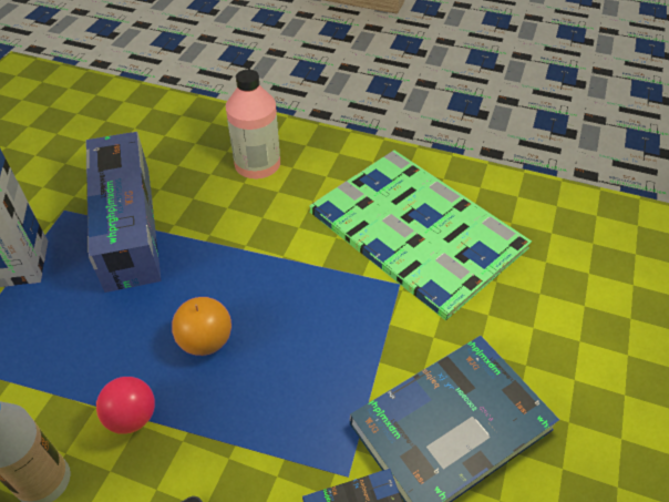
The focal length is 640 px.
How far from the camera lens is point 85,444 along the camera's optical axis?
65.5 centimetres

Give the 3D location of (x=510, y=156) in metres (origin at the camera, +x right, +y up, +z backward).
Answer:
(0.527, 0.283, -1.922)

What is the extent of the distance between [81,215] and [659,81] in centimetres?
201.8

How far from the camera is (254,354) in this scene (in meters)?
0.723

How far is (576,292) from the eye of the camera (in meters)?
0.782

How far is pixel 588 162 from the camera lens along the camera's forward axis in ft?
6.255

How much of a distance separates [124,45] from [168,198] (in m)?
1.666

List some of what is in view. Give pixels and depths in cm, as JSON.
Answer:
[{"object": "box", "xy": [121, 213], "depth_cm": 76.8}, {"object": "bottle", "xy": [253, 127], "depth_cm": 84.2}, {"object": "ball", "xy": [125, 405], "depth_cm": 62.5}, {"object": "book", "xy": [452, 426], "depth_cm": 64.3}]

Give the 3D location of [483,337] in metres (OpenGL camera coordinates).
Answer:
(0.172, -0.100, -0.740)

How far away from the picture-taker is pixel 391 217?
843 millimetres

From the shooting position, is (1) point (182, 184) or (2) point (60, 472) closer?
(2) point (60, 472)

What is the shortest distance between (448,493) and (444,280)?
0.855 ft

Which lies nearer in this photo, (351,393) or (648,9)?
(351,393)

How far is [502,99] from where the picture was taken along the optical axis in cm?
210.7

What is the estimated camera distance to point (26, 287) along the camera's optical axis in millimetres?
784

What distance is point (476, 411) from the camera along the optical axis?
653 mm

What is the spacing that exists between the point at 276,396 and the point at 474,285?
10.66 inches

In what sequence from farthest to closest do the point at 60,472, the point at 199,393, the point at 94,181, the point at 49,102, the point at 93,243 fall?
the point at 49,102 → the point at 94,181 → the point at 93,243 → the point at 199,393 → the point at 60,472
